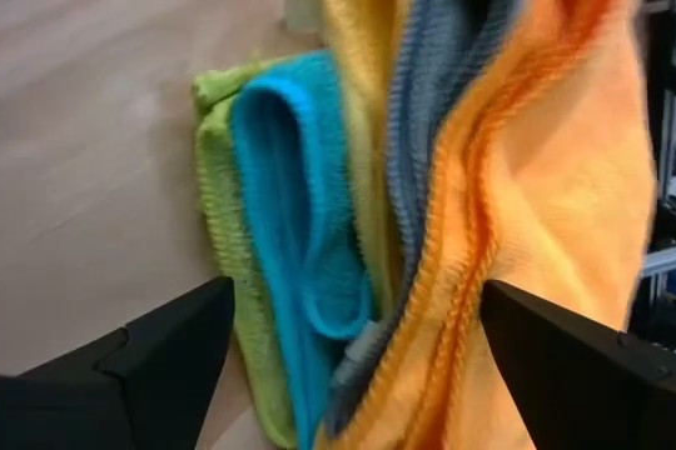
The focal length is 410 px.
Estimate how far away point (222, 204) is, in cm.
11.5
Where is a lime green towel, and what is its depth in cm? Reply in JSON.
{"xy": [217, 85], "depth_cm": 11.1}
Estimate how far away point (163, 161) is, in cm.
10.9
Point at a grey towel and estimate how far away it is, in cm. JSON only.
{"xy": [456, 31], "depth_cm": 10.8}
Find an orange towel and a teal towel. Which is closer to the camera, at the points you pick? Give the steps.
Orange towel: pixel (542, 195), depth: about 13.5 cm
Teal towel: pixel (289, 136), depth: about 11.4 cm
Comparison: 11.4 < 13.5
Answer: teal towel
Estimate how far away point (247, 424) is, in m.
0.143
